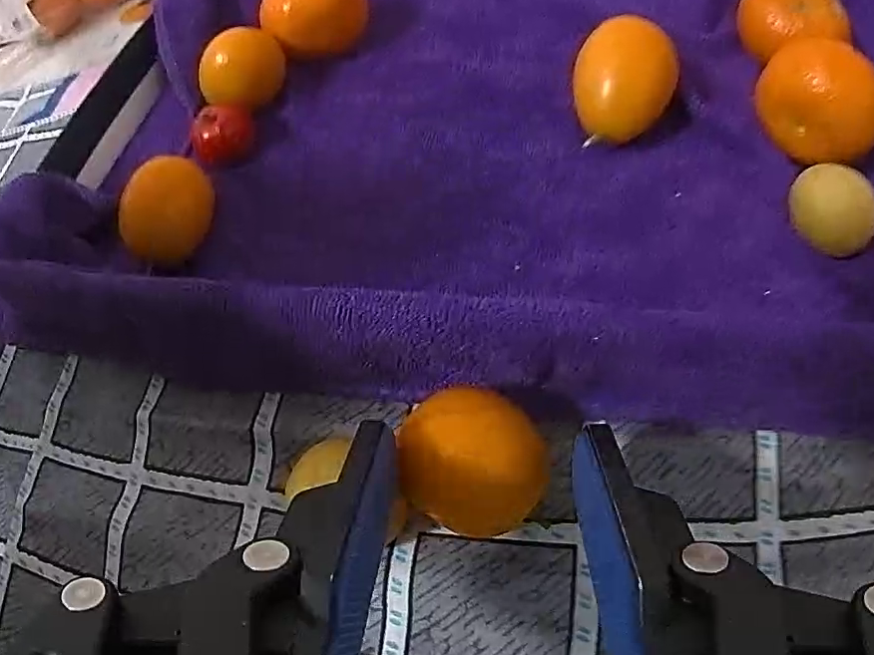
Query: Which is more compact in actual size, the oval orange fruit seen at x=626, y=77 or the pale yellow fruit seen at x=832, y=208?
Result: pale yellow fruit
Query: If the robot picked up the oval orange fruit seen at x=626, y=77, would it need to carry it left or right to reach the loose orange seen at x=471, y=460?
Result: left
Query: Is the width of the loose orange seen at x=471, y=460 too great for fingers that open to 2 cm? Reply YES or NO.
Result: YES
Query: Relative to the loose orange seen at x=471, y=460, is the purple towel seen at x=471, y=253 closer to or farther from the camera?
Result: farther
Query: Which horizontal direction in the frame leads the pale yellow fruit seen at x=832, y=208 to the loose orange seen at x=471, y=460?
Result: left
